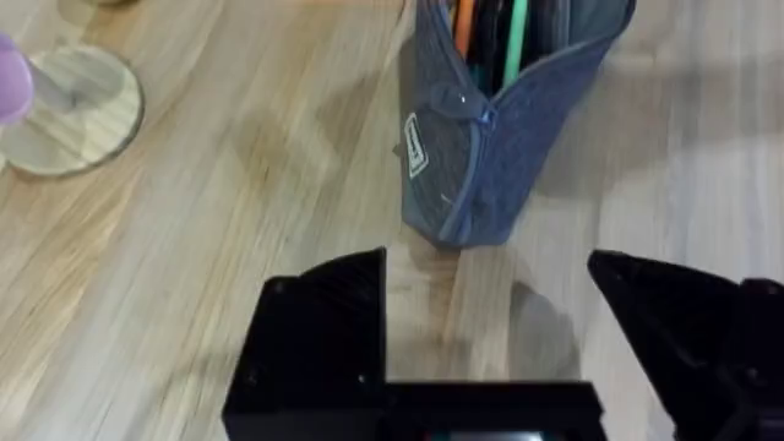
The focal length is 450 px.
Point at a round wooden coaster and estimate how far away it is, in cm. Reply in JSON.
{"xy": [58, 142], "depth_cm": 30.4}
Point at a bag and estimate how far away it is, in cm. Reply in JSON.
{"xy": [478, 139], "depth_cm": 24.2}
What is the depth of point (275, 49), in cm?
34.8
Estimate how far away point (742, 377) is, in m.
0.124
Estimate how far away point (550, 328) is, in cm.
29.4
